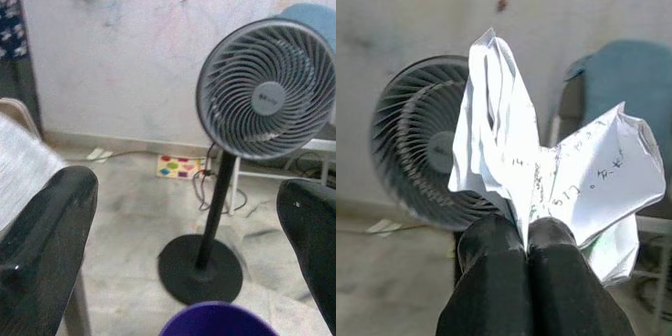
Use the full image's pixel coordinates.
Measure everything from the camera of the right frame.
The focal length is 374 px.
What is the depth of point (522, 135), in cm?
10.5
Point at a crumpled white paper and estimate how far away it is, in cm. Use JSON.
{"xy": [548, 169], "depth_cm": 11.9}
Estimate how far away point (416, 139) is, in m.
0.514
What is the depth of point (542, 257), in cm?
7.3
